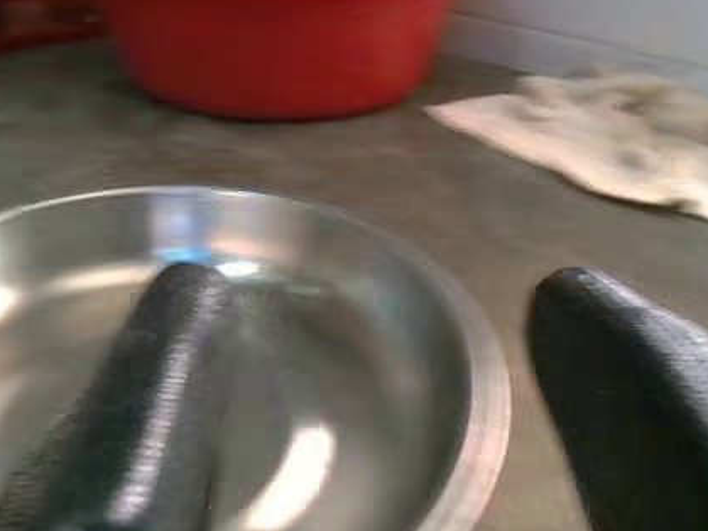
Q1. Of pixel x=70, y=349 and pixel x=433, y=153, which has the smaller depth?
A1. pixel x=70, y=349

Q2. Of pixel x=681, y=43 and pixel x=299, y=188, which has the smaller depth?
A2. pixel x=299, y=188

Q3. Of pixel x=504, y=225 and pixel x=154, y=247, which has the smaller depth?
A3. pixel x=154, y=247

